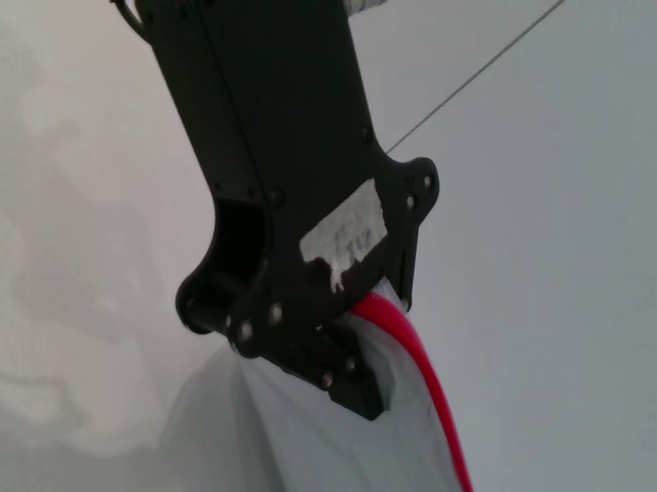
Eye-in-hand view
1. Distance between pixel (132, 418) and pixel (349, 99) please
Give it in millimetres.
194 mm.
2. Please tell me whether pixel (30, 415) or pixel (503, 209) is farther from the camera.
Pixel (503, 209).
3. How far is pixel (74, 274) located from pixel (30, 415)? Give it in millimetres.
67 mm.
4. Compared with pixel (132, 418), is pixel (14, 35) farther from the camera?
Yes.
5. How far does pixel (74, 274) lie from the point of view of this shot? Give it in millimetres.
292 mm.
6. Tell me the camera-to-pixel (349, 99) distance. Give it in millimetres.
147 mm.
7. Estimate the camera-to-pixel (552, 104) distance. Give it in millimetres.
447 mm.
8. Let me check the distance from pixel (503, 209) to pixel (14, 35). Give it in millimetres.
325 mm.
